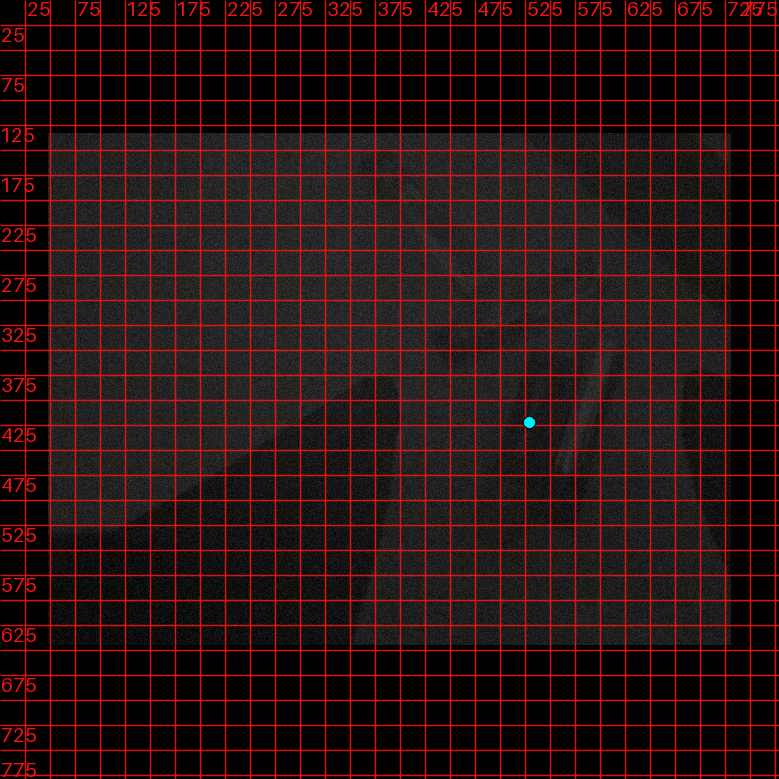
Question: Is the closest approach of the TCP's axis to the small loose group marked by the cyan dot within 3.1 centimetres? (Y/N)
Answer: Y

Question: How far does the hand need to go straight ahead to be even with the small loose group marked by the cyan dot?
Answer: 3.0 centimetres

